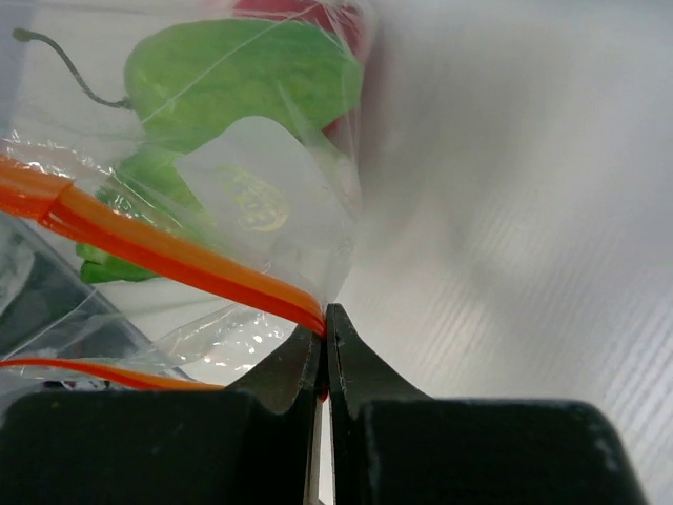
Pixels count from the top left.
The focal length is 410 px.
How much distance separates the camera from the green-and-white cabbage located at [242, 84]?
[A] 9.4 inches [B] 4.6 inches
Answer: A
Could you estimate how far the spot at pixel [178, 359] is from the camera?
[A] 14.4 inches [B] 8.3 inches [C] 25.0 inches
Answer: A
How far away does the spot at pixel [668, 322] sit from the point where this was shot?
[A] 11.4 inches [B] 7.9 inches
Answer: B
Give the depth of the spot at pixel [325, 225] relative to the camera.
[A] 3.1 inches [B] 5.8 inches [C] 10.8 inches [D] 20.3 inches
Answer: C
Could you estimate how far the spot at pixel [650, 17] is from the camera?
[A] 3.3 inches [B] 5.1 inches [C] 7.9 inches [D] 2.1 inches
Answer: C
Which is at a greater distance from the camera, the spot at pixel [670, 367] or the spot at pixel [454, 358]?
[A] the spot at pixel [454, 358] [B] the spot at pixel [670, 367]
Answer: A
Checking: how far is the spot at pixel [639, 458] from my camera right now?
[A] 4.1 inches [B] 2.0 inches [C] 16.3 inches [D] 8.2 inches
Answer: D
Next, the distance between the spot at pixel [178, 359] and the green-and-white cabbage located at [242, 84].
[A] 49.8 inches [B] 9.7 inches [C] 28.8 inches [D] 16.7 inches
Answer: B
